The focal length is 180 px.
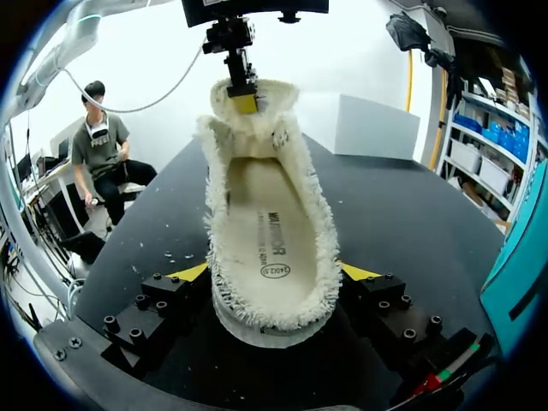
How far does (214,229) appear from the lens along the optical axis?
0.093 m

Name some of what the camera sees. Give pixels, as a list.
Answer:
- pale printed insole (270, 227)

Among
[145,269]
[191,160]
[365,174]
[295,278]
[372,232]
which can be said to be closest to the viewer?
[295,278]

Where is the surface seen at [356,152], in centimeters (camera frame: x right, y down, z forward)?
(19.7, -12.4, 40.1)

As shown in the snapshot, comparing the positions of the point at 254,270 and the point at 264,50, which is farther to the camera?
the point at 264,50

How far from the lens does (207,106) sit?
129.2cm

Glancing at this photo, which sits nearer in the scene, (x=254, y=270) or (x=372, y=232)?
(x=254, y=270)

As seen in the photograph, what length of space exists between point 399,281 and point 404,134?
1.626 ft

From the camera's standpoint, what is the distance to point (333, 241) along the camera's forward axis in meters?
0.094

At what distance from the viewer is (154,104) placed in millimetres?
1170

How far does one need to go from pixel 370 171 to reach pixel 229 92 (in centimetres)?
28.8

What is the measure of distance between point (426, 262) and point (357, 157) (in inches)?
11.98

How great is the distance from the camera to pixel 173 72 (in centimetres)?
105.8

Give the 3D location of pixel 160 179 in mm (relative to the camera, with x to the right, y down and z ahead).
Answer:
(-199, -41, 266)

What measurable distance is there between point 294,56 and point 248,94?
152.1 cm

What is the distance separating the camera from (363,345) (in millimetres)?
76

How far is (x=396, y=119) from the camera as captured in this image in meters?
0.361

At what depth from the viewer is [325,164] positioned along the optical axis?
32.8 cm
